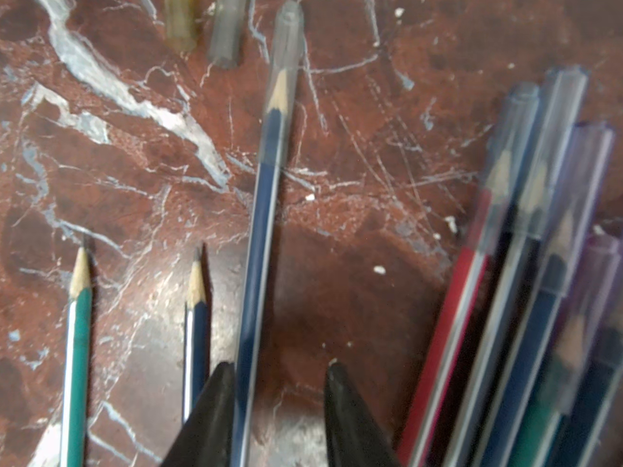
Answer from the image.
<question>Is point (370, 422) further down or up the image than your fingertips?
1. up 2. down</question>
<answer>2</answer>
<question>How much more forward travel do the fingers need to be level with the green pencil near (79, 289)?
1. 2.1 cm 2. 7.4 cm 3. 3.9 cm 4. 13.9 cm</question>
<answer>1</answer>
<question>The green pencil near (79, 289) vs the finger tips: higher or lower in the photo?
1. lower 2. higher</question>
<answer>2</answer>
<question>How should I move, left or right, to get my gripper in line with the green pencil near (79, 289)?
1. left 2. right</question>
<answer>1</answer>
